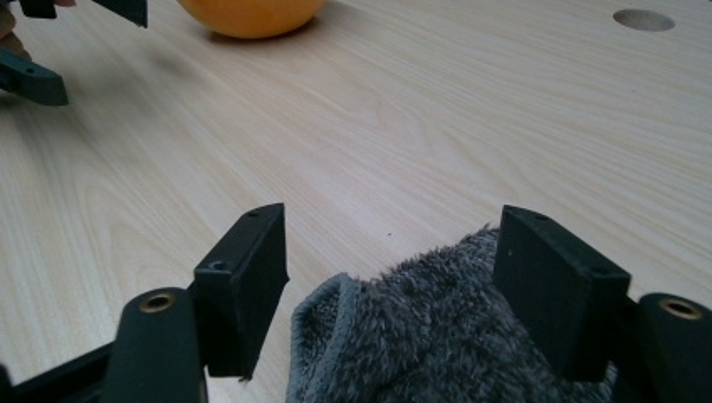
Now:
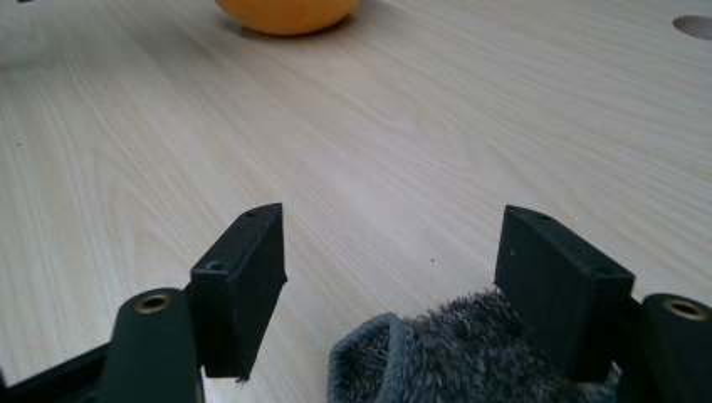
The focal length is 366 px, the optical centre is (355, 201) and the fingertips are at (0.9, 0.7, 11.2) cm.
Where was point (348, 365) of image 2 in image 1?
[310, 326]
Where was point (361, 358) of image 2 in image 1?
[320, 318]
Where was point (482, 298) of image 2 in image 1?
[426, 257]
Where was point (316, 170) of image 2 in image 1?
[283, 160]
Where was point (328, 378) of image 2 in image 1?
[291, 338]
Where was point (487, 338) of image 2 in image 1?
[432, 293]
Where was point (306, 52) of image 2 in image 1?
[273, 54]
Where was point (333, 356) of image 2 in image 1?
[295, 318]
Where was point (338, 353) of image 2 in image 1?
[299, 314]
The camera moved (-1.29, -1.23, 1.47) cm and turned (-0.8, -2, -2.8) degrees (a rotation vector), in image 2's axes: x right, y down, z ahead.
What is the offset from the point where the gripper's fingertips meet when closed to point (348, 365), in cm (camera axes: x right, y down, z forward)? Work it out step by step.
Same point in image 1: (310, 326)
Lens distortion: small
With the camera's turn undone = (310, 326) rotated by (0.8, 2, 2.8) degrees = (317, 318)
Parallax in y = 318 − 365 = -47 px
Pixels from centre = 318 − 201 = 117 px
Depth = (focal length × move down − pixels from centre × move ahead) / parallax = (366 × (-1.23) − 117 × 1.47) / (-47) = (-450.18 − 171.99) / (-47) = -622.17 / (-47) = 13.2 cm
Right of the camera = (x − centre x) × depth / focal length = (348 − 355) × 13.2 / 366 = -0.3 cm
Down from the camera = (y − centre y) × depth / focal length = (365 − 201) × 13.2 / 366 = 5.9 cm
From the fingertips = (right, down, depth) − fingertips = (-0.3, 5.9, 13.2) − (0.9, 0.7, 11.2) = (-1.2, 5.2, 2.0) cm
Between the fingers? no
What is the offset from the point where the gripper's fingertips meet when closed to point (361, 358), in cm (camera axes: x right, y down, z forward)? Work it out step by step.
Same point in image 1: (320, 318)
Lens distortion: small
With the camera's turn undone = (320, 318) rotated by (0.8, 2, 2.8) degrees = (327, 311)
Parallax in y = 311 − 358 = -47 px
Pixels from centre = 311 − 201 = 110 px
Depth = (focal length × move down − pixels from centre × move ahead) / parallax = (366 × (-1.23) − 110 × 1.47) / (-47) = (-450.18 − 161.7) / (-47) = -611.88 / (-47) = 13.0 cm
Right of the camera = (x − centre x) × depth / focal length = (361 − 355) × 13.0 / 366 = 0.2 cm
Down from the camera = (y − centre y) × depth / focal length = (358 − 201) × 13.0 / 366 = 5.6 cm
From the fingertips = (right, down, depth) − fingertips = (0.2, 5.6, 13.0) − (0.9, 0.7, 11.2) = (-0.7, 4.9, 1.8) cm
Between the fingers? no
